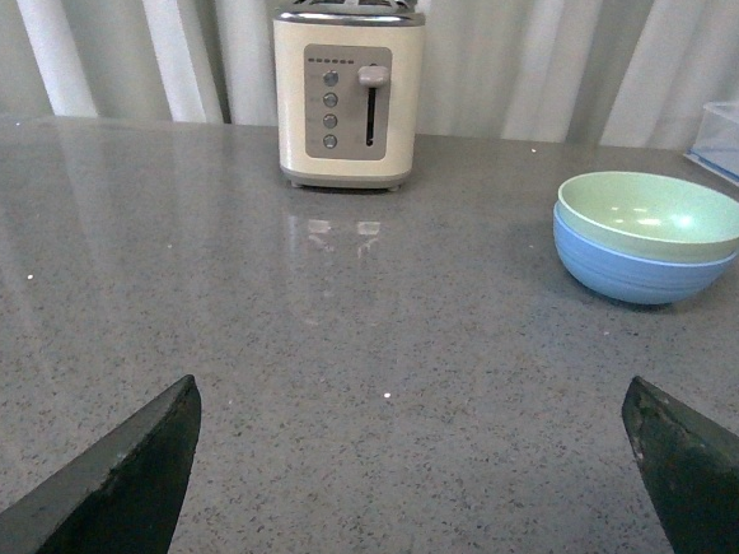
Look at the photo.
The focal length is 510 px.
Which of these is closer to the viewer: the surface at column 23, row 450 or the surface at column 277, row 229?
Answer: surface at column 23, row 450
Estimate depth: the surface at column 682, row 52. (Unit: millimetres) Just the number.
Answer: 708
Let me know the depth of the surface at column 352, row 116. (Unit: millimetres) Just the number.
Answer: 517
